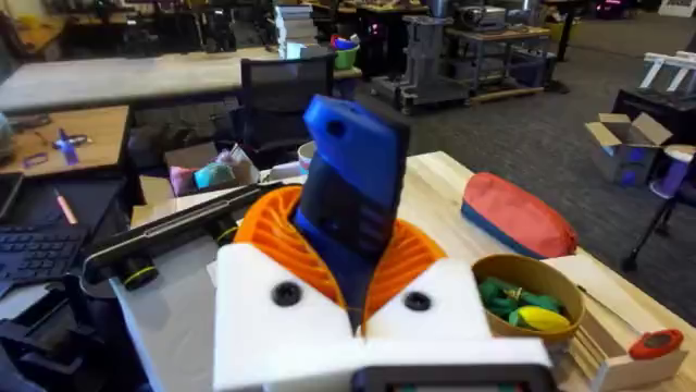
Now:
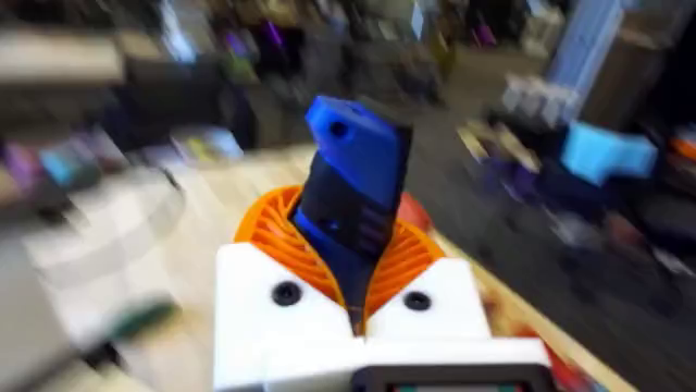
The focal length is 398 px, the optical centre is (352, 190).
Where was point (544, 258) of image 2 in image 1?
out of view
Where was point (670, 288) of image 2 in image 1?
out of view
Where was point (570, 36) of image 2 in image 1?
out of view
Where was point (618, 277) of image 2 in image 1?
out of view
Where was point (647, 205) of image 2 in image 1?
out of view
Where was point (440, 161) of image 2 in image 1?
[566, 158]
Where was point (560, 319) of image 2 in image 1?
out of view
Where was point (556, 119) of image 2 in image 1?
out of view
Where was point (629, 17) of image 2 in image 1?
out of view
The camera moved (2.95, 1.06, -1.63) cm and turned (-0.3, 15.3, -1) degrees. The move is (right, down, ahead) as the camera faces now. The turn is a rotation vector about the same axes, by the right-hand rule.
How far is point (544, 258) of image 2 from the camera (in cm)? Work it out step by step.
Same point in image 1: out of view, so can't triangulate
Depth by eye ≈ 242.7 cm
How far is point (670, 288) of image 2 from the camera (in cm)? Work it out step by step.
Same point in image 1: out of view, so can't triangulate
Depth by eye ≈ 230.6 cm
